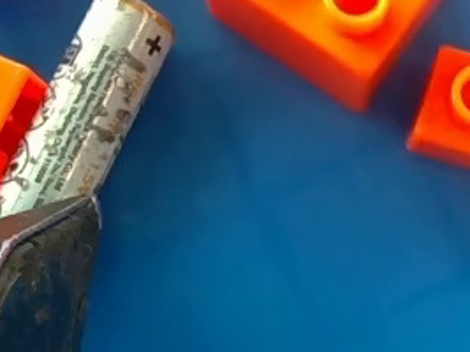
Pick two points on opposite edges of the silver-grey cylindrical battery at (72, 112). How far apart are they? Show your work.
Physical size ~ 1.3 cm
Edges: (45, 99), (124, 138)
Size in pixels = sqrt((124 - 45)**2 + (138 - 99)**2) = 88 px
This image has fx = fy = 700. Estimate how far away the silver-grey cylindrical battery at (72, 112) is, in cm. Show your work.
Depth = focal length * physical size / size in pixels = 700 * 1.3 / 88 = 10.3 cm
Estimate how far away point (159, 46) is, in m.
0.112
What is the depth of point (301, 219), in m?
0.114
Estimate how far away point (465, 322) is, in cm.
11.0
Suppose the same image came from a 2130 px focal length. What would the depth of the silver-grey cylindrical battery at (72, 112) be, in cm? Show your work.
Depth = focal length * physical size / size in pixels = 2130 * 1.3 / 88 = 31.5 cm
